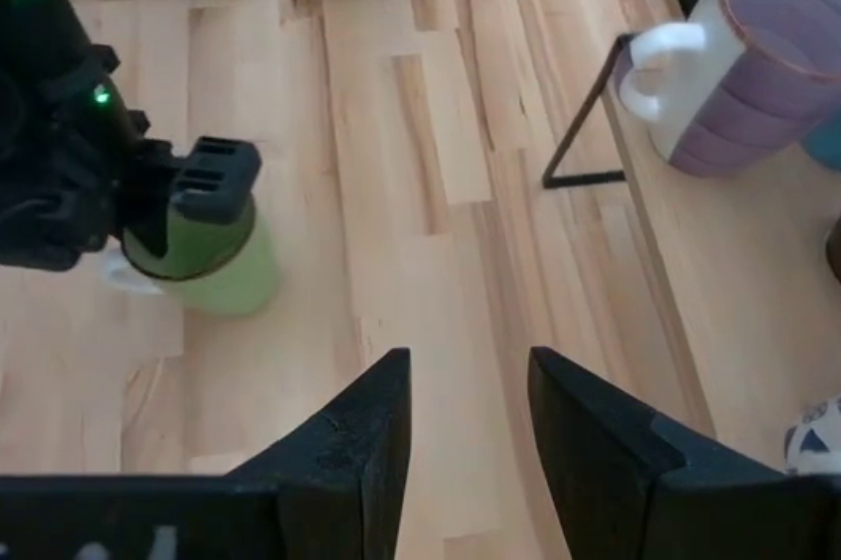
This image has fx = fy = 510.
**Question:** To put the ribbed lilac mug near (784, 51) at the image centre by turning the camera, should the camera turn right or left?
**Answer:** right

**Question:** If I crop a thin strip at a time from the left side, which of the ribbed lilac mug near (784, 51) or the green mug near (217, 272) stays in the picture longer?
**Answer:** the ribbed lilac mug

**Question:** Of the two upright gridlines in a rule-of-thirds overlay, which one, right or left, is more distant from the white handle near (675, 37)?
**Answer:** left

**Question:** After a quarter turn clockwise of the image, which of the white handle near (675, 37) or the green mug near (217, 272) lies closer to the right edge?
**Answer:** the white handle

**Question:** Which side of the white handle near (675, 37), left or right in the camera view, faces away from the green mug near (217, 272)?
**Answer:** right

